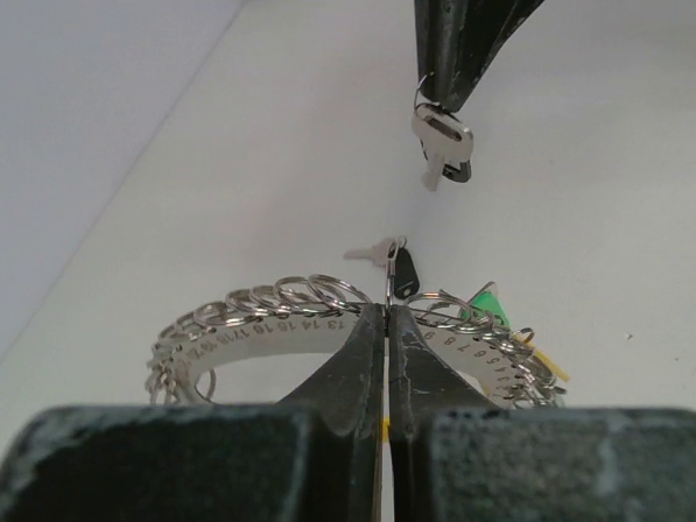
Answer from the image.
point column 34, row 196 distance from lens:
60.3 cm
point column 559, row 157 ↔ point column 301, row 392 distance:
35.0 cm
point column 559, row 157 z distance from camera:
37.4 cm
point column 336, row 209 vs point column 391, row 329 nearer:
point column 391, row 329
